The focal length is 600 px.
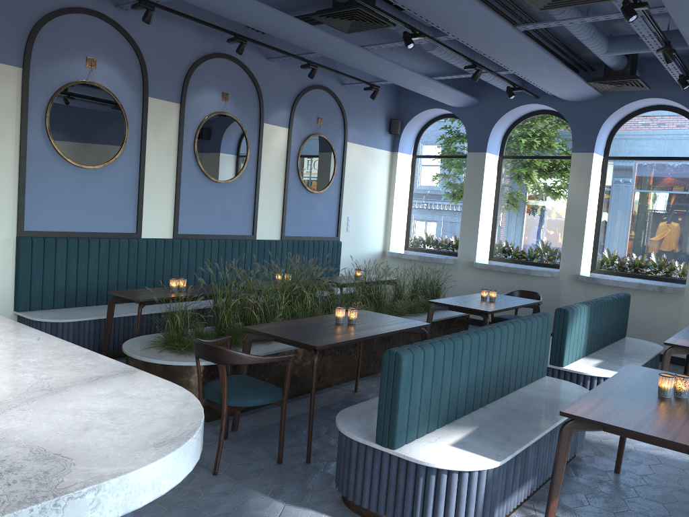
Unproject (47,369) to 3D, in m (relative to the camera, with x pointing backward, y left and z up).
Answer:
(-1.74, 0.87, -0.32)

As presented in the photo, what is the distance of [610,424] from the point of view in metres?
2.72

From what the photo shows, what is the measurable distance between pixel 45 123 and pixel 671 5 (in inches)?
217

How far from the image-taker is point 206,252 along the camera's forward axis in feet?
23.6

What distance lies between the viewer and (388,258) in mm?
10300

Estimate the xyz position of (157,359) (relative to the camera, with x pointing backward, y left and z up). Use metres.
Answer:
(-4.24, 1.33, -0.72)

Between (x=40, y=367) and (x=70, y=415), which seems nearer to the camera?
(x=70, y=415)

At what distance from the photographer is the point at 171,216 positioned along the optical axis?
6.85m

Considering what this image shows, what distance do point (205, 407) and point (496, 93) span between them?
22.3 feet

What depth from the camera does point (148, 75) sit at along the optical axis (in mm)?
6412

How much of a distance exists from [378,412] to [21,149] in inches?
171

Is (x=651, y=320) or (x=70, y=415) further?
(x=651, y=320)

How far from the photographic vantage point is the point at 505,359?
4.01 meters

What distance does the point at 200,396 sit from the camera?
12.1 feet

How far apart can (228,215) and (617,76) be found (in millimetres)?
5047

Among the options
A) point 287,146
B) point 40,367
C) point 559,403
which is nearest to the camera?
point 40,367

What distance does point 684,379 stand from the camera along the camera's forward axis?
10.6 ft

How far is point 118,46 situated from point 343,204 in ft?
13.7

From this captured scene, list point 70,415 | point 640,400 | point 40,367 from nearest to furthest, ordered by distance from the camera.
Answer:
point 70,415
point 40,367
point 640,400

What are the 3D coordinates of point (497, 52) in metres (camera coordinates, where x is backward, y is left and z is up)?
(-6.18, -1.59, 2.14)

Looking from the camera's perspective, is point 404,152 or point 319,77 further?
point 404,152

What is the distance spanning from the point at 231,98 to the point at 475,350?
5.00 m

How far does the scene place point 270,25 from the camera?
19.3 feet
